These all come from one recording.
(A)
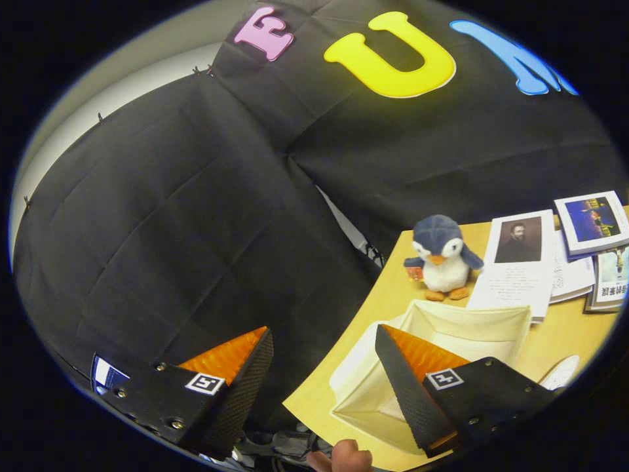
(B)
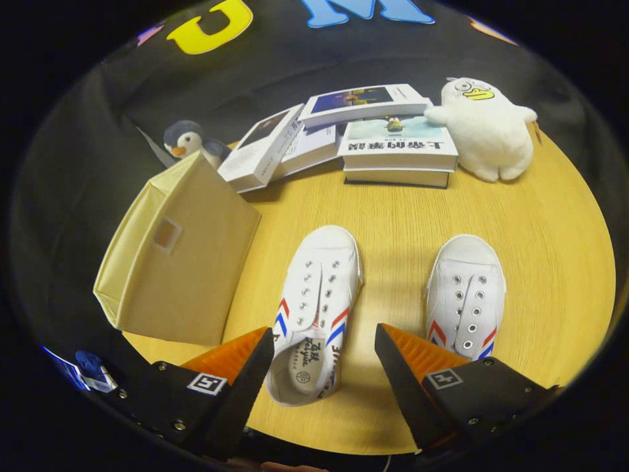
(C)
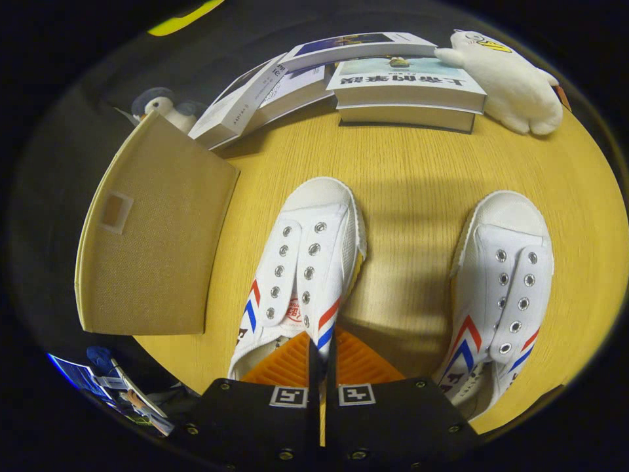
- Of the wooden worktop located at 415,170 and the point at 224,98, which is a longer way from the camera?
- The point at 224,98.
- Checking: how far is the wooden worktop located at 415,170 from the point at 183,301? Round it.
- 31 cm.
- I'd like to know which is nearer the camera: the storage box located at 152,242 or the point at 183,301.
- The storage box located at 152,242.
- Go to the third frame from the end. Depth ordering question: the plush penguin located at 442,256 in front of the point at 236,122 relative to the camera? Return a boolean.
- True
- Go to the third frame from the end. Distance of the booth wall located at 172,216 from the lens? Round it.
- 71 cm.
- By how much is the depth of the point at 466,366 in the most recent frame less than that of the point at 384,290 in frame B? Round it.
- 14 cm.
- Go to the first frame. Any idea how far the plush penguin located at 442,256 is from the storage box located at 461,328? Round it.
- 15 cm.
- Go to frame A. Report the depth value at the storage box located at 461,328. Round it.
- 26 cm.
